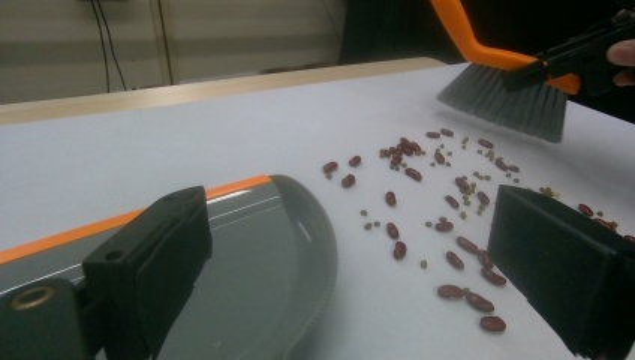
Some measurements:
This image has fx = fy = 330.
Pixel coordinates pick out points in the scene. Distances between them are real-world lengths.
A straight line from pixel (285, 125) to pixel (229, 344) would be 9.2 in long.
Relative to the camera, the brush bristles @ (505, 105) sit at a depth of 15.4 in.
From the viewpoint of this photo, pixel (229, 344) is 6.5 in away.
Depth comparison of pixel (294, 242) and pixel (285, 125): the farther is pixel (285, 125).
Seen from the camera, pixel (44, 93) lies at a depth of 43.2 in.
The camera is separated from pixel (346, 57) by 63.2 in.
The depth of pixel (3, 195) is 8.9 in.
